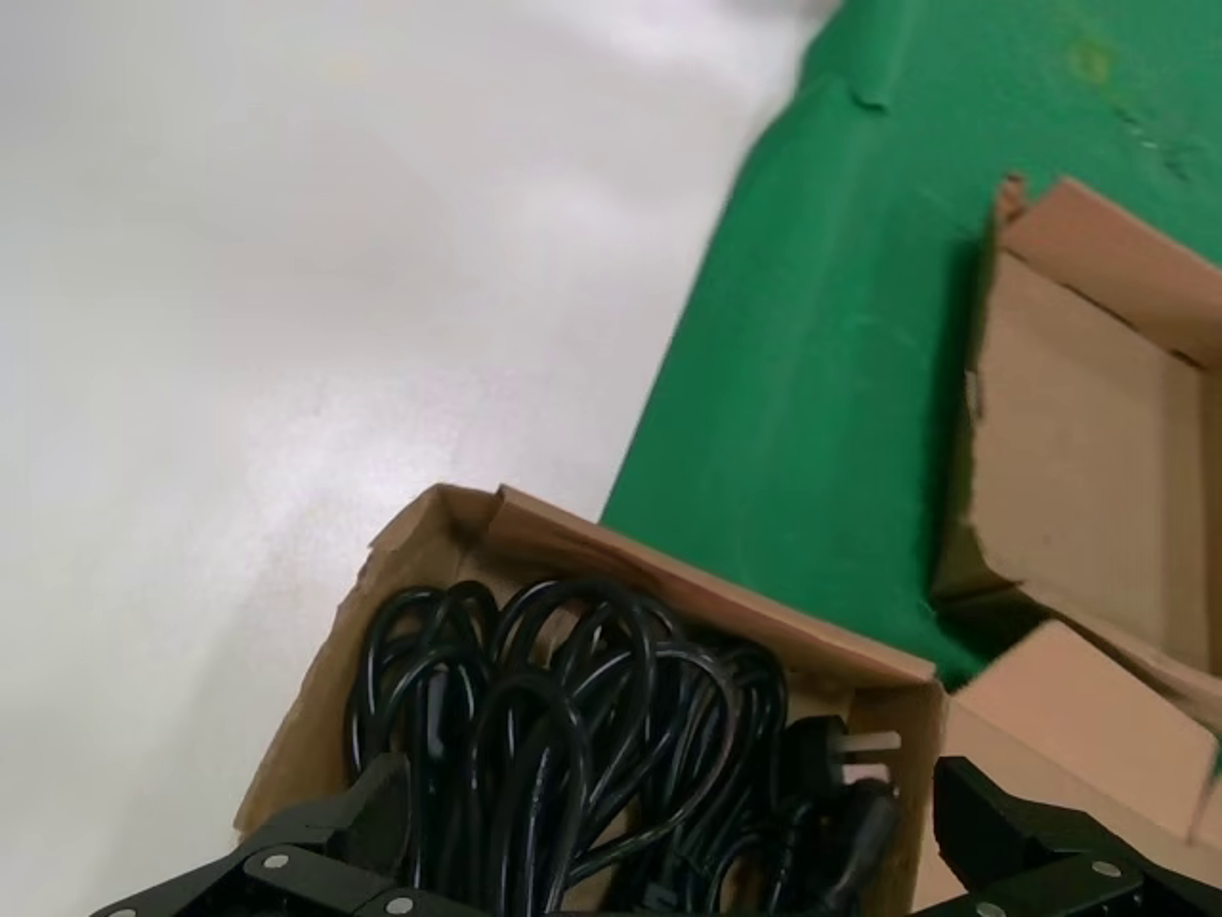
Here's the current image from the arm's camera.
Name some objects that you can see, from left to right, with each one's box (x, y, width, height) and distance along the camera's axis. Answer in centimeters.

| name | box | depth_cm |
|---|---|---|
| brown cardboard box | [235, 485, 710, 430] | 27.5 |
| black power cable | [346, 579, 471, 338] | 23.2 |
| brown cardboard box | [915, 623, 307, 284] | 30.1 |
| brown cardboard box | [934, 181, 288, 549] | 41.2 |

